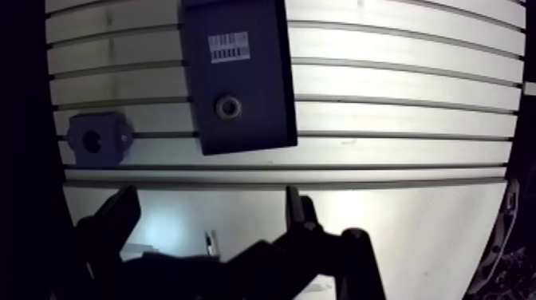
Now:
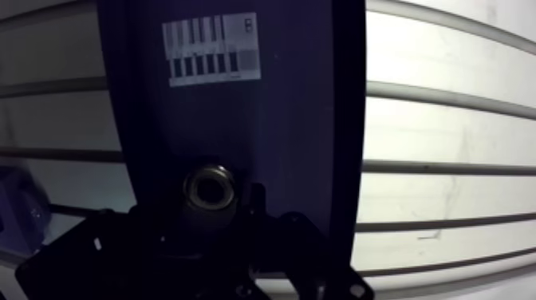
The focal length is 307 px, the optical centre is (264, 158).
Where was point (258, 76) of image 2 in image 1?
[248, 57]
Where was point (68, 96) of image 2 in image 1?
[157, 69]
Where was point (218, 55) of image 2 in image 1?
[232, 49]
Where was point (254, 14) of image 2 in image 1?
[246, 32]
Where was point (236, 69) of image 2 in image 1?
[239, 54]
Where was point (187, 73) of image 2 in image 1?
[219, 57]
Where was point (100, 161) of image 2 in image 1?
[172, 103]
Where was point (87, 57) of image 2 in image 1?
[170, 51]
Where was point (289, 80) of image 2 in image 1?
[262, 58]
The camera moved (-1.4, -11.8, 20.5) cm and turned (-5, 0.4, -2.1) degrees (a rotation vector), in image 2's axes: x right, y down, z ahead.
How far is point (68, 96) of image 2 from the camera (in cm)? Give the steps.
In image 1: (157, 69)
Lens distortion: too large to triangulate
Depth by eye ≈ 16.7 cm
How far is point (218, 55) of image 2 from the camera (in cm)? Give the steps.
In image 1: (232, 49)
Lens distortion: too large to triangulate
Depth by eye ≈ 15.3 cm
